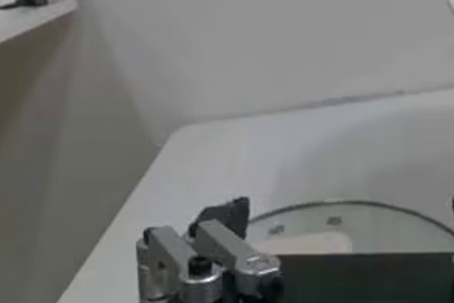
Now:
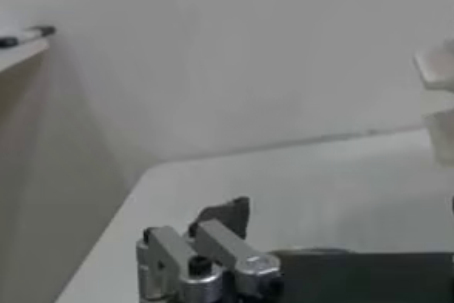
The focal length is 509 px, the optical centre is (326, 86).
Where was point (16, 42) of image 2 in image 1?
[46, 1]
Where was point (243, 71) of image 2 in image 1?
[270, 31]
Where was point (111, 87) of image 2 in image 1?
[140, 47]
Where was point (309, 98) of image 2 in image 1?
[336, 57]
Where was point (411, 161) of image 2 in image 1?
[440, 119]
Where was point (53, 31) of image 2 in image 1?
out of view
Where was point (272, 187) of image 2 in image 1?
[300, 145]
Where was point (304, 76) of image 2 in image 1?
[332, 35]
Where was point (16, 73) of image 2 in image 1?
[46, 32]
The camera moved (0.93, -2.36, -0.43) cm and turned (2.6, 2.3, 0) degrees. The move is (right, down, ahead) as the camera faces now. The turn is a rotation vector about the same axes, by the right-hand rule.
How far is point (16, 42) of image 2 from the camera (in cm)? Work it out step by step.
Match in image 1: (46, 1)
Lens distortion: small
With the camera's turn undone = (46, 1) rotated by (-2.6, -2.3, 0) degrees = (21, 23)
Parallax in y = 23 - 42 = -19 px
Pixels from centre = 23 - 86 = -63 px
Depth = (focal length × move down - pixels from centre × move ahead) / parallax = (509 × (-2.36) - (-63) × (-0.43)) / (-19) = (-1201.24 - 27.09) / (-19) = -1228.33 / (-19) = 64.6 cm
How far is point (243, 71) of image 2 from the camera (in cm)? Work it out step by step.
Match in image 1: (270, 31)
Lens distortion: small
With the camera's turn undone = (270, 31) rotated by (-2.6, -2.3, 0) degrees = (249, 54)
Parallax in y = 54 - 71 = -17 px
Pixels from centre = 54 - 86 = -32 px
Depth = (focal length × move down - pixels from centre × move ahead) / parallax = (509 × (-2.36) - (-32) × (-0.43)) / (-17) = (-1201.24 - 13.76) / (-17) = -1215 / (-17) = 71.5 cm
